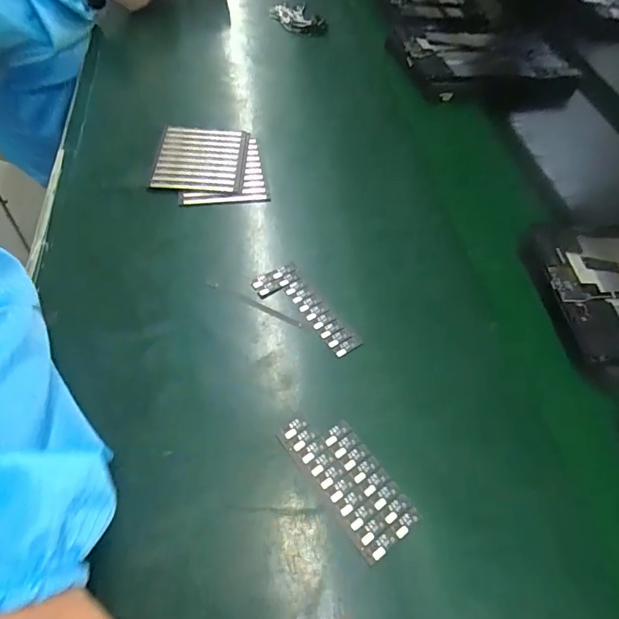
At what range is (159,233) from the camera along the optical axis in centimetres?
41.0

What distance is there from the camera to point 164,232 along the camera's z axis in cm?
41.2

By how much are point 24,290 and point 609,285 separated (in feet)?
1.515

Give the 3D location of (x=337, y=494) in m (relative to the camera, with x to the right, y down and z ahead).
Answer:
(0.018, 0.120, 0.287)

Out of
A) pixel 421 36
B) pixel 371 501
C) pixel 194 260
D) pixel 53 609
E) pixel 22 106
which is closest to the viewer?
pixel 53 609

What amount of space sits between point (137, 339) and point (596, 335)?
363 mm

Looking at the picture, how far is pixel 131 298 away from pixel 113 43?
0.449m

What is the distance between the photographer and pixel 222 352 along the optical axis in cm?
34.1

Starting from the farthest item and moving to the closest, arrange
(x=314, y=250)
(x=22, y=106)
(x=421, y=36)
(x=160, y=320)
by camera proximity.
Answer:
(x=314, y=250), (x=22, y=106), (x=421, y=36), (x=160, y=320)

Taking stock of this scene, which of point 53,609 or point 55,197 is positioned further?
point 55,197

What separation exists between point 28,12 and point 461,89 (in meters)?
0.543

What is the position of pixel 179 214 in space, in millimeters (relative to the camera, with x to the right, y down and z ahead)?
(-123, -91, 423)

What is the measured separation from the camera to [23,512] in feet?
0.679

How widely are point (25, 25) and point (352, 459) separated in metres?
0.621

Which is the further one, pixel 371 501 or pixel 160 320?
pixel 160 320

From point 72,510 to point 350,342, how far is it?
0.695 feet

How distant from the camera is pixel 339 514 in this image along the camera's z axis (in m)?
0.282

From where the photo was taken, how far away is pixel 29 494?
20.9 cm

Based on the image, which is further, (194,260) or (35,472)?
(194,260)

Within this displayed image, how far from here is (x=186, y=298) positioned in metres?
0.365

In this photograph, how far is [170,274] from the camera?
382mm

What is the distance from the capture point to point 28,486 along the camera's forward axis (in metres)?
0.210

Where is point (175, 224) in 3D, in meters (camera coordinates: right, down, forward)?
(-0.126, -0.080, 0.417)
